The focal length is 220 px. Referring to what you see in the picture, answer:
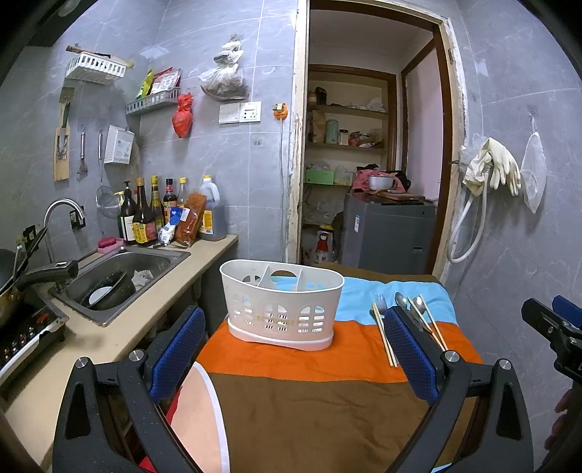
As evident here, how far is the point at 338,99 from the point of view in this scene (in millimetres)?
1809

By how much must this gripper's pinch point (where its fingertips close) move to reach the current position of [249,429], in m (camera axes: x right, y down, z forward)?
(-0.052, 0.189, 0.069)

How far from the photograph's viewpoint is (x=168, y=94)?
64.8 centimetres

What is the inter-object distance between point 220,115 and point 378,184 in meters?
1.108

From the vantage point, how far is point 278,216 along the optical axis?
0.876 m

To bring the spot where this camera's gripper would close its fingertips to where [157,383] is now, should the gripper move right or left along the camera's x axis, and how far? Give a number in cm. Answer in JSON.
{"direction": "left", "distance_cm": 4.7}

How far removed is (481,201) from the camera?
2.297ft

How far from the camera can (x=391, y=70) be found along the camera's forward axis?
1.506 m

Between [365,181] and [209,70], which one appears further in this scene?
[365,181]

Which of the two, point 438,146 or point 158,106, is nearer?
point 158,106

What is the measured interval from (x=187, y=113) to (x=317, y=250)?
1424 millimetres

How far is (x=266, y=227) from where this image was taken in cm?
89.4

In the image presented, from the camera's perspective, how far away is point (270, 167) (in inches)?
32.03

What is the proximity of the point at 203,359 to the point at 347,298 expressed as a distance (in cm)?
32.2

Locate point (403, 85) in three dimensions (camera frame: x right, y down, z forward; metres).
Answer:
(1.016, -1.467, 1.471)

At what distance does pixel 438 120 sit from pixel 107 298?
71.61 inches

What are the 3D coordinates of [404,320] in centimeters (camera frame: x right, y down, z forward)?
(5.2, 3.5, 9.1)

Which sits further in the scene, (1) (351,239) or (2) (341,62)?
(2) (341,62)

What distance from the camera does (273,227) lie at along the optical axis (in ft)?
2.927

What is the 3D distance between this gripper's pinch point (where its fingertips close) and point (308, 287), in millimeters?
238

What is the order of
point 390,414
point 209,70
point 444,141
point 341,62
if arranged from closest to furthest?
point 390,414, point 209,70, point 444,141, point 341,62

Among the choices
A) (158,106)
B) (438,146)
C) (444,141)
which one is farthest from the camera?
(438,146)

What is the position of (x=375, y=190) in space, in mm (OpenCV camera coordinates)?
(564, -370, 1409)

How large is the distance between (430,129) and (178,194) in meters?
1.594

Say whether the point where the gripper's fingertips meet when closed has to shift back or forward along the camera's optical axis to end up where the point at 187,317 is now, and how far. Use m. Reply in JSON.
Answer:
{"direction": "back", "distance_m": 0.038}

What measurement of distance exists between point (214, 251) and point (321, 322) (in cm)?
52.2

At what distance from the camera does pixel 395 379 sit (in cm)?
27.2
